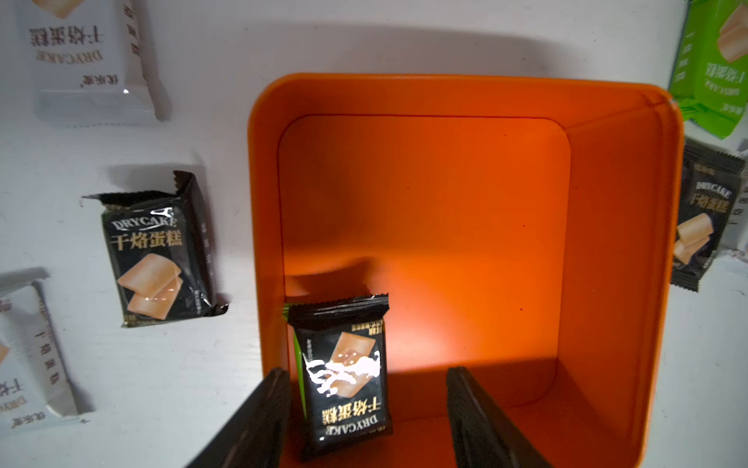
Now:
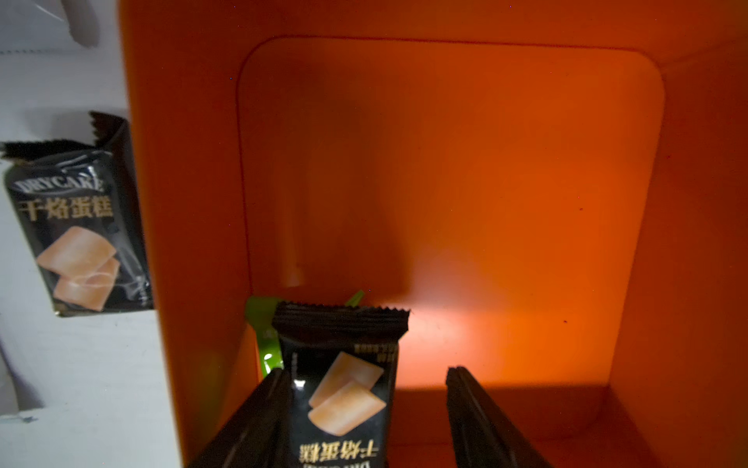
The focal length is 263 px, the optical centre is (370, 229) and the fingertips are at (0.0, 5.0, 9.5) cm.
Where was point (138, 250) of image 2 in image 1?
[195, 271]
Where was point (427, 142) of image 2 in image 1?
[412, 184]
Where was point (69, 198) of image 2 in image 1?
[149, 232]
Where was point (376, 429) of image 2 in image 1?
[377, 387]
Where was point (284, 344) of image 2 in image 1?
[301, 333]
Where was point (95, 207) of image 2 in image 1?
[168, 239]
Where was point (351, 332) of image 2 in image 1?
[347, 315]
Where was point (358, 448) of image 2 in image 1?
[365, 405]
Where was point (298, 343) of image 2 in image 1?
[310, 331]
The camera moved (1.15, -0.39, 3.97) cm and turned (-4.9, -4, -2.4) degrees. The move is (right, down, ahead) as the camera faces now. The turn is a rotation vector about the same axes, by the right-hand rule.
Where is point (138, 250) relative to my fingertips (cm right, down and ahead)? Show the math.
Same point in image 1: (195, 271)
Lens distortion: small
Corrected for the turn = (195, 271) rotated by (4.9, 4, 2.4) degrees = (221, 240)
Disparity in x = 221 − 138 = 83 px
Pixels from centre = 221 − 370 = -149 px
Depth = (focal length × move right − pixels from centre × move ahead) ÷ disparity = (263 × 1.15 − (-149) × 3.97) ÷ 83 = (302.45 − (-591.53)) ÷ 83 = 893.98 ÷ 83 = 10.8 cm
Right of the camera = (x − centre x) × depth ÷ focal length = (138 − 370) × 10.8 ÷ 263 = -9.5 cm
Down from the camera = (y − centre y) × depth ÷ focal length = (250 − 229) × 10.8 ÷ 263 = 0.9 cm
Offset = (right, down, depth) − fingertips = (-9.5, 0.9, 10.8) − (0.0, 5.0, 9.5) = (-9.5, -4.1, 1.3) cm
Between the fingers? no
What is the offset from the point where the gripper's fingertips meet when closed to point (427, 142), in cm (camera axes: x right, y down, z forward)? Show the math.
Same point in image 1: (412, 184)
Lens distortion: small, but non-square pixels can throw off triangulation
Estimated depth ≈ 11.3 cm
Right of the camera ≈ 2.5 cm
Down from the camera ≈ -3.5 cm
Offset = (right, down, depth) − fingertips = (2.5, -3.5, 11.3) − (0.0, 5.0, 9.5) = (2.5, -8.5, 1.8) cm
Between the fingers? no
